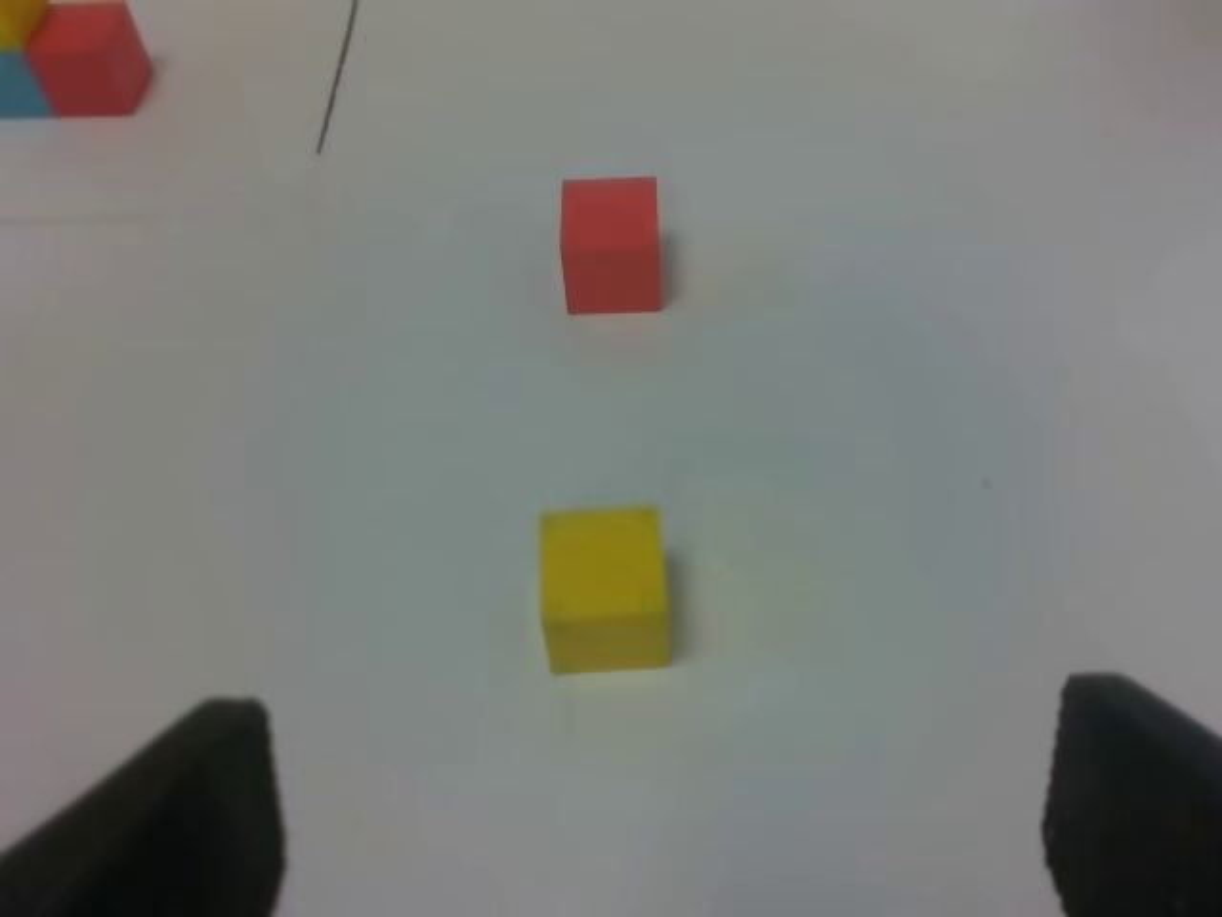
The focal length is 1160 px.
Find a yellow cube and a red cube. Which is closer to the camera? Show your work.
Yellow cube: pixel (606, 587), depth: about 37.3 cm
Red cube: pixel (611, 243), depth: about 46.6 cm
Compare the depths: 37.3 < 46.6
Closer: yellow cube
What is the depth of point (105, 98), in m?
0.58
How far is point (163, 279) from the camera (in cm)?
52.5
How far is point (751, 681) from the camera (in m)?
0.39
